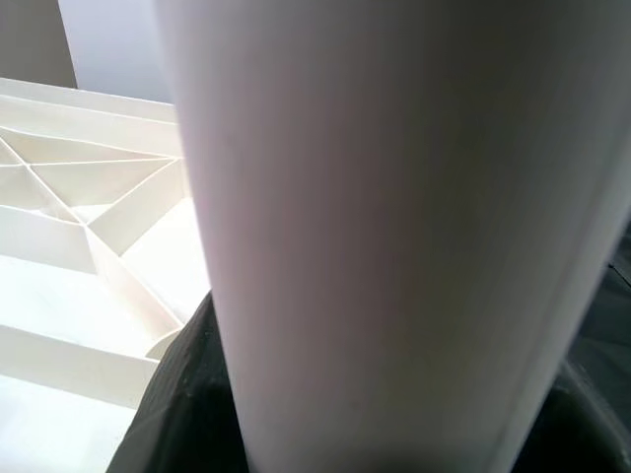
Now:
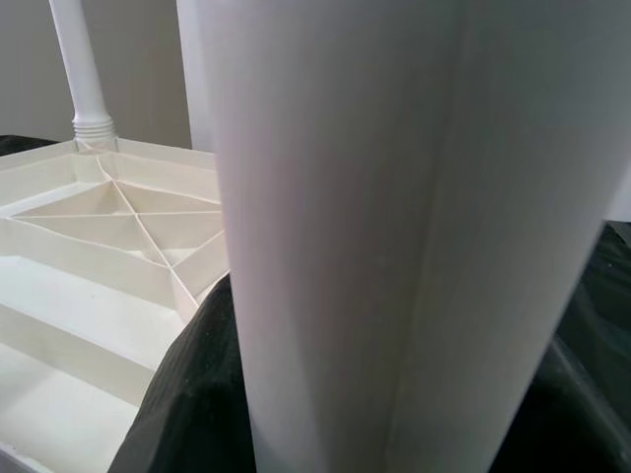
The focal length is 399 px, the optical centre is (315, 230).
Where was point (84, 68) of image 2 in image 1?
out of view
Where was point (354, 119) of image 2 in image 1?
out of view
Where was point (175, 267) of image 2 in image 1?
[89, 224]
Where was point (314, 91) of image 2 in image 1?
out of view
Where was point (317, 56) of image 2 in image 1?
out of view
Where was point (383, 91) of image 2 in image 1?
out of view
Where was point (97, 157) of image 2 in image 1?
out of view
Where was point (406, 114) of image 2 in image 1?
out of view
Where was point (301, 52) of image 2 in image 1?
out of view
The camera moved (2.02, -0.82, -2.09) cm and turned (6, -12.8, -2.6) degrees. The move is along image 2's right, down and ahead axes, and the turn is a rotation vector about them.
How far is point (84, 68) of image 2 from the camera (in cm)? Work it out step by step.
In image 1: out of view, so can't triangulate
Estimated depth: about 47.0 cm
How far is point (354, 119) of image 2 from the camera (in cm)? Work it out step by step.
In image 1: out of view, so can't triangulate
Estimated depth: about 4.4 cm
